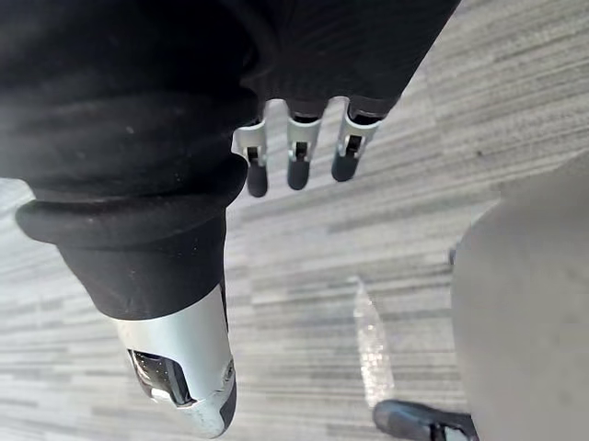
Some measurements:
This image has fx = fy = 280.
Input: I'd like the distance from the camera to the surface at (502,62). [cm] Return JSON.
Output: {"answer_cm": 51.1}
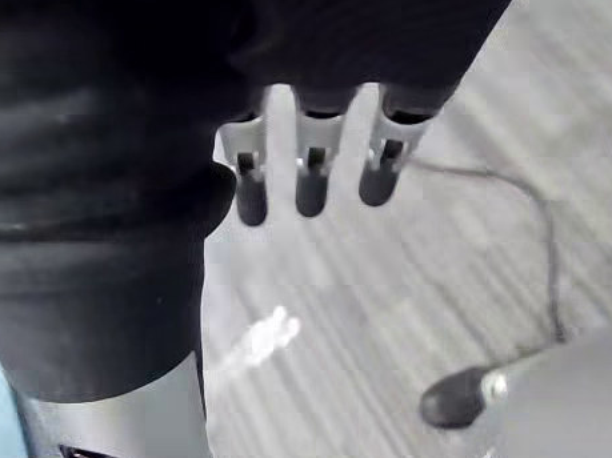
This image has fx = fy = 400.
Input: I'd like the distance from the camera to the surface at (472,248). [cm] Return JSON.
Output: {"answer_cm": 54.1}
